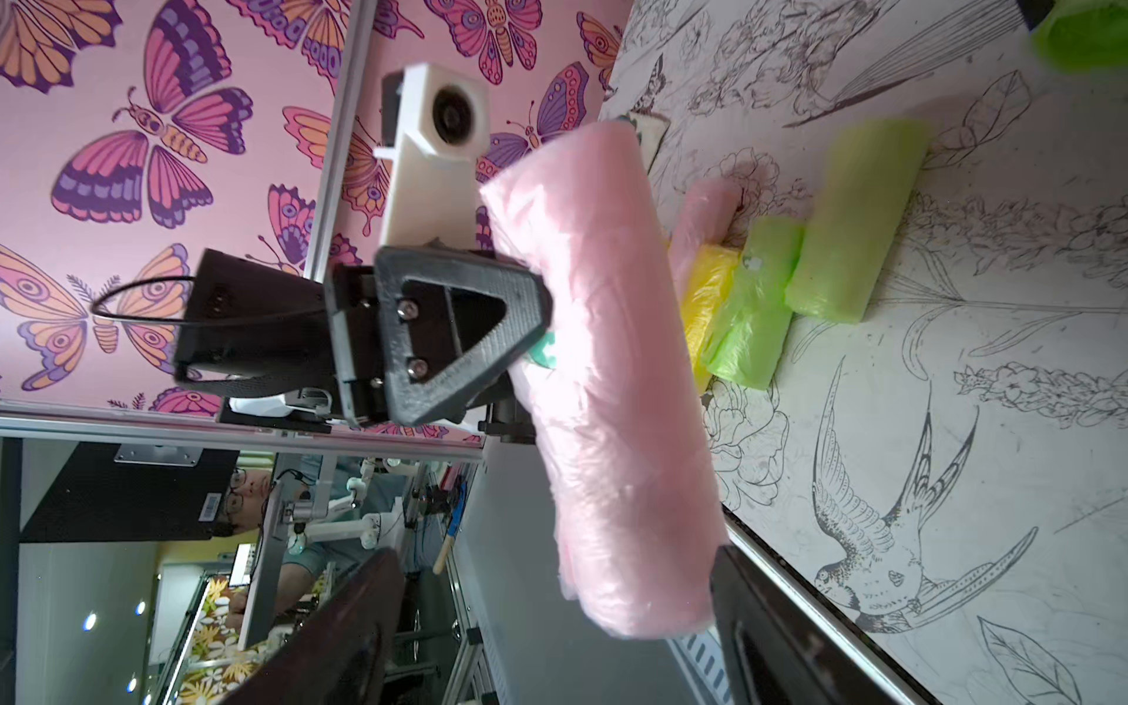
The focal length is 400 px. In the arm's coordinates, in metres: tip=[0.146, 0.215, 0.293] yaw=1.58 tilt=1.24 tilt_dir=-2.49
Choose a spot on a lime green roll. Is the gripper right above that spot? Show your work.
Lime green roll: pixel (879, 150)
Spot straight below the gripper: (670, 565)
Gap right in the picture ≈ 0.029 m
Gap up in the picture ≈ 0.234 m
Picture right, in the arm's axes = (cos(yaw), sin(yaw)) = (cos(1.58), sin(1.58)) = (-0.009, 1.000)
Picture up, in the arm's axes = (-sin(yaw), cos(yaw)) = (-1.000, -0.009)
Move = gap right × picture right + gap up × picture up = 0.029 × (-0.009, 1.000) + 0.234 × (-1.000, -0.009) = (-0.234, 0.027) m
Goal = tip + move = (0.146, 0.215) + (-0.234, 0.027) = (-0.088, 0.242) m
Length of the move = √((-0.234)² + 0.027²) = 0.236 m
Lined up (within 0.02 m)? 0.236 ≥ 0.02, so no
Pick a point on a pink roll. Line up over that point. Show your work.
Pink roll: pixel (613, 407)
Spot straight below the gripper: (670, 565)
Gap right in the picture ≈ 0.005 m, after correcting for the viewing angle (in raw pixels, the point is left of the landing spot)
Gap up in the picture ≈ 0.039 m
Picture right, in the arm's axes = (cos(yaw), sin(yaw)) = (cos(1.58), sin(1.58)) = (-0.009, 1.000)
Picture up, in the arm's axes = (-sin(yaw), cos(yaw)) = (-1.000, -0.009)
Move = gap right × picture right + gap up × picture up = 0.005 × (-0.009, 1.000) + 0.039 × (-1.000, -0.009) = (-0.039, 0.005) m
Goal = tip + move = (0.146, 0.215) + (-0.039, 0.005) = (0.107, 0.220) m
Length of the move = √((-0.039)² + 0.005²) = 0.039 m
Lined up to begin with (within 0.02 m)? 0.039 ≥ 0.02, so no
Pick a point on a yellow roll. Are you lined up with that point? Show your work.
Yellow roll: pixel (714, 265)
Spot straight below the gripper: (670, 565)
Gap right in the picture ≈ -0.105 m, after correcting for the viewing angle (in raw pixels, the point is right of the landing spot)
Gap up in the picture ≈ 0.220 m
Picture right, in the arm's axes = (cos(yaw), sin(yaw)) = (cos(1.58), sin(1.58)) = (-0.009, 1.000)
Picture up, in the arm's axes = (-sin(yaw), cos(yaw)) = (-1.000, -0.009)
Move = gap right × picture right + gap up × picture up = -0.105 × (-0.009, 1.000) + 0.220 × (-1.000, -0.009) = (-0.219, -0.107) m
Goal = tip + move = (0.146, 0.215) + (-0.219, -0.107) = (-0.073, 0.108) m
Length of the move = √((-0.219)² + (-0.107)²) = 0.244 m
Lined up (within 0.02 m)? 0.244 ≥ 0.02, so no
